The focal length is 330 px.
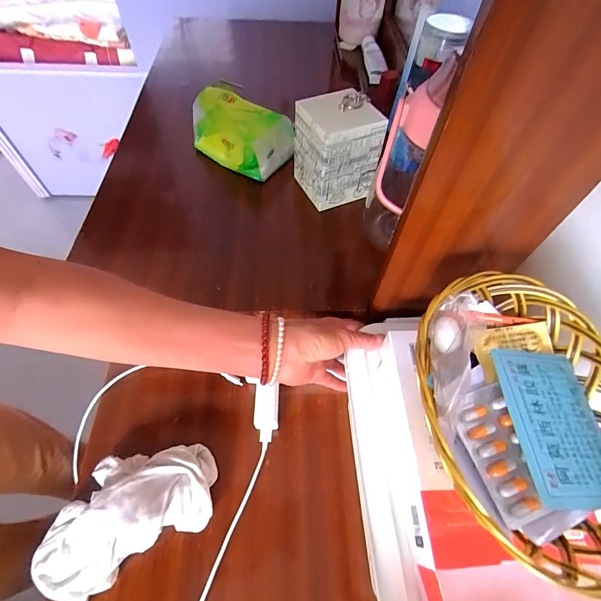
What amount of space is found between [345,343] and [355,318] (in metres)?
0.07

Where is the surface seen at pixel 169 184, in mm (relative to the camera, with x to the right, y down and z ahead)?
(-547, -486, 1368)

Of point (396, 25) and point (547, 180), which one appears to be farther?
point (396, 25)

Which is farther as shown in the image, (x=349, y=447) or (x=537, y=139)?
(x=349, y=447)

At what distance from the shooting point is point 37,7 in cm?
90.1

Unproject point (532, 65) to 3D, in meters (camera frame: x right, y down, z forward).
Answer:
(0.113, -0.114, 0.159)

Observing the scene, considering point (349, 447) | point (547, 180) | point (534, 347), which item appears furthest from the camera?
point (349, 447)

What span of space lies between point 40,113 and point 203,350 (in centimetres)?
129.5

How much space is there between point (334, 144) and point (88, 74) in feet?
3.48

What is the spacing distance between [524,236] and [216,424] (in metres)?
0.56

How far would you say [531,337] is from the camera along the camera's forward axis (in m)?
0.25

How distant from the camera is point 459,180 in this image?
0.697 feet

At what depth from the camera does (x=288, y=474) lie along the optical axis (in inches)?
16.98

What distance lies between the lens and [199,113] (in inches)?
17.98

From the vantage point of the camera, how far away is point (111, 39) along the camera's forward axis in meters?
0.92

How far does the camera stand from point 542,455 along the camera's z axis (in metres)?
0.20

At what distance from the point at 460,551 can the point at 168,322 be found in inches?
10.37

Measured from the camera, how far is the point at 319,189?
1.332 ft

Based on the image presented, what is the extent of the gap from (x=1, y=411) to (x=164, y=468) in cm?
28.1

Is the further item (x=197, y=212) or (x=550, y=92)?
(x=197, y=212)

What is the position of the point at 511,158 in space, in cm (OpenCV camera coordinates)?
(13.0, -8.8, 20.1)

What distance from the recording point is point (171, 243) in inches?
54.97

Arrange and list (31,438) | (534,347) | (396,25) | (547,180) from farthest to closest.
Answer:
(396,25) → (31,438) → (534,347) → (547,180)
